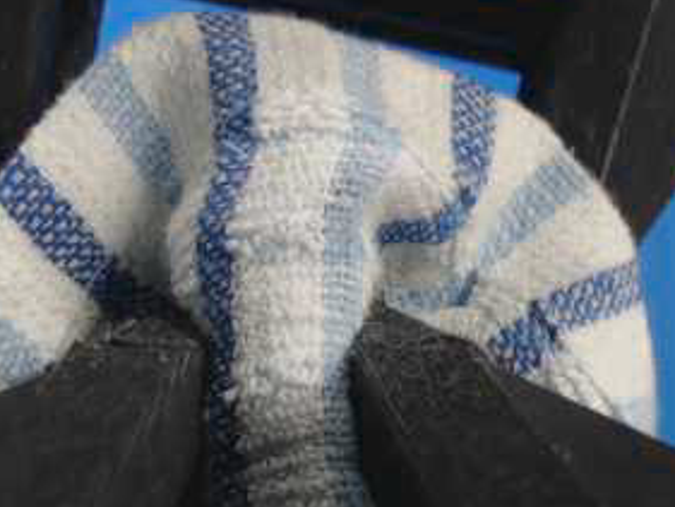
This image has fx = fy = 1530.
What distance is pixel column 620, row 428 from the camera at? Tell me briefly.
Looks like 114 millimeters.
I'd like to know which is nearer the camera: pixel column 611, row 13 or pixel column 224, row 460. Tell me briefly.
Pixel column 224, row 460, it seems.
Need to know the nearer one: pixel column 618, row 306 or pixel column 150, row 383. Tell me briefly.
The nearer one is pixel column 150, row 383.
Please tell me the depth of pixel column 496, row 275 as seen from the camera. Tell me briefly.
Approximately 151 millimeters.
